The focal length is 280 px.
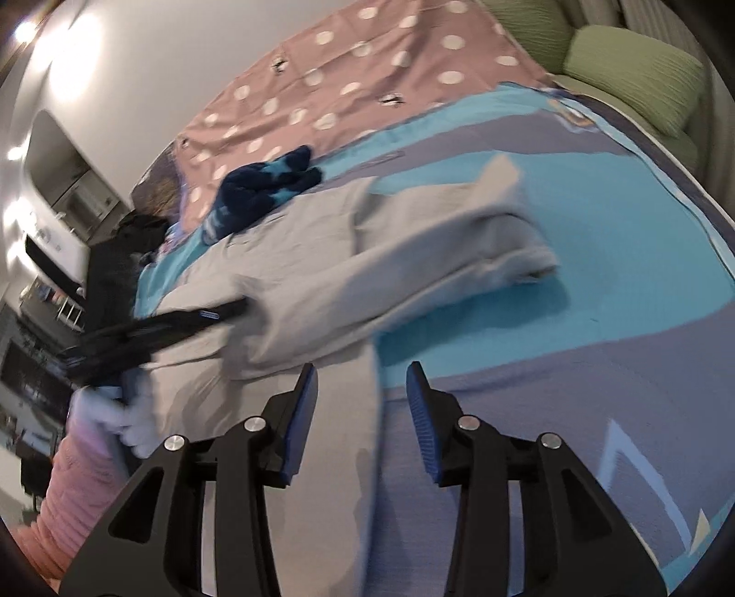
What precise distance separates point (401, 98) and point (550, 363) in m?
0.81

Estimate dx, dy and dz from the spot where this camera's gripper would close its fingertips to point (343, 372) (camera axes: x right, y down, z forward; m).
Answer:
(-0.015, 0.015, 0.061)

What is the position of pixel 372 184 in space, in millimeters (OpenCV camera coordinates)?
(10, -138, 325)

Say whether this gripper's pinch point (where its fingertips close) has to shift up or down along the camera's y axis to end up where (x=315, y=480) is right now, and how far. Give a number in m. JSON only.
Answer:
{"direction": "down", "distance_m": 0.081}

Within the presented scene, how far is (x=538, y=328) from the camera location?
0.16 metres

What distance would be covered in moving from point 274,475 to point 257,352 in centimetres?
17.0

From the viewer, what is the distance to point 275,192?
0.46 metres

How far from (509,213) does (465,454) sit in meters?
0.14

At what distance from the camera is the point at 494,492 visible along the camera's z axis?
0.05 metres

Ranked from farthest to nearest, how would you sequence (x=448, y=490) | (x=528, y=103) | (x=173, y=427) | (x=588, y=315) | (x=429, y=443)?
(x=528, y=103), (x=173, y=427), (x=588, y=315), (x=448, y=490), (x=429, y=443)

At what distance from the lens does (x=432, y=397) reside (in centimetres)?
9.1

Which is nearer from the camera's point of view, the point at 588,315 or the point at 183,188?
the point at 588,315

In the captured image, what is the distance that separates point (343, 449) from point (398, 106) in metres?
0.81

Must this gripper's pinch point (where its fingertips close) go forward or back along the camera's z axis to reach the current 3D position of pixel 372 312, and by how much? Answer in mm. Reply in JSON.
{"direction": "forward", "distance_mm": 60}

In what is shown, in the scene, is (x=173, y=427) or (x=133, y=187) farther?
(x=133, y=187)

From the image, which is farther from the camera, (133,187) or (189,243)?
(133,187)

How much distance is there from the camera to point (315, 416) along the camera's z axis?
0.18 meters

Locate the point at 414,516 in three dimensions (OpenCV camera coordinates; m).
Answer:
(0.027, 0.119, 0.118)

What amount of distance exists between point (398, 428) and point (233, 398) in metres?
0.16

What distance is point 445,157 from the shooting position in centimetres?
31.4

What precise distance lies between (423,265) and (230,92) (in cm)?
128.2

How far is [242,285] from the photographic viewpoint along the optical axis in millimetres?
239

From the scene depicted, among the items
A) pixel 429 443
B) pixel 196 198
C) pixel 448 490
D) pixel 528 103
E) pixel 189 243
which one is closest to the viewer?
pixel 429 443

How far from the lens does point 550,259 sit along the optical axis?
0.489 feet

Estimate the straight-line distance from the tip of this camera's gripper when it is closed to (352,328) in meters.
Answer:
0.07

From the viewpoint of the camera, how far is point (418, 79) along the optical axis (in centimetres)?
65.4

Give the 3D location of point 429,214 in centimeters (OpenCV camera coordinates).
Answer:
(5.8, -7.4, 23.9)
